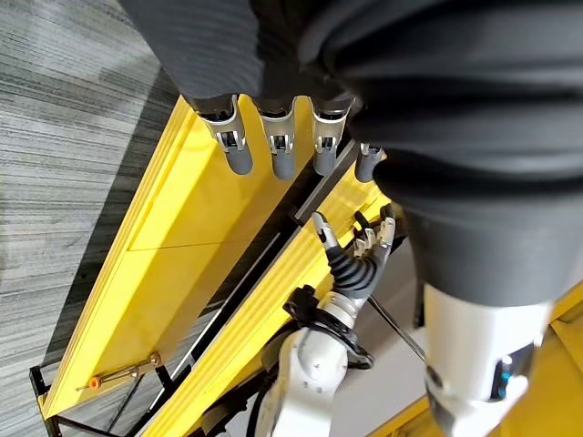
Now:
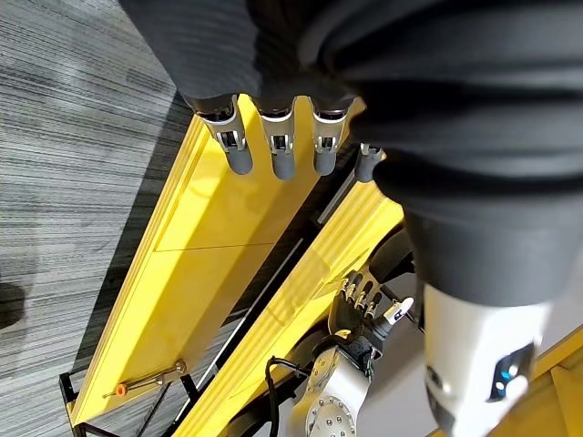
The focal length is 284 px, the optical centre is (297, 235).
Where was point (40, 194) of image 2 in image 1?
[8, 191]
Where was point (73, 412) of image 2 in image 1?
[45, 405]
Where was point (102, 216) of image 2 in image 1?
[73, 212]
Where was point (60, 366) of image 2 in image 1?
[30, 359]
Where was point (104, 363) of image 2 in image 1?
[77, 358]
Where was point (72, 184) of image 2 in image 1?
[41, 181]
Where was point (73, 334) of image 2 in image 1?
[43, 328]
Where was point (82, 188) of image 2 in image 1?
[52, 185]
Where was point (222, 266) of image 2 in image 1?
[198, 262]
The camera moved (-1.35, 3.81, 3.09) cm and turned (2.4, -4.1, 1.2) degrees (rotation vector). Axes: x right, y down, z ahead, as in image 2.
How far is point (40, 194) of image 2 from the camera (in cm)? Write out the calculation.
In image 1: (8, 191)
Lens distortion: small
Corrected for the turn = (8, 191) rotated by (-2.4, 4.1, -1.2) degrees = (47, 211)
Disparity in y = 211 - 194 = 17 px
Pixels from centre = 211 - 235 = -24 px
Depth = (focal length × move down - pixels from centre × move ahead) / disparity = (284 × 3.81 - (-24) × 3.09) / 17 = (1082.04 - (-74.16)) / 17 = 1156.2 / 17 = 68.0 cm
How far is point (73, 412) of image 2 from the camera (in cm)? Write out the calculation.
In image 1: (45, 405)
Lens distortion: small
Corrected for the turn = (45, 405) rotated by (-2.4, 4.1, -1.2) degrees = (77, 416)
Disparity in x = 77 - 73 = 4 px, too small to triangulate
Depth by eye ≈ 103.8 cm
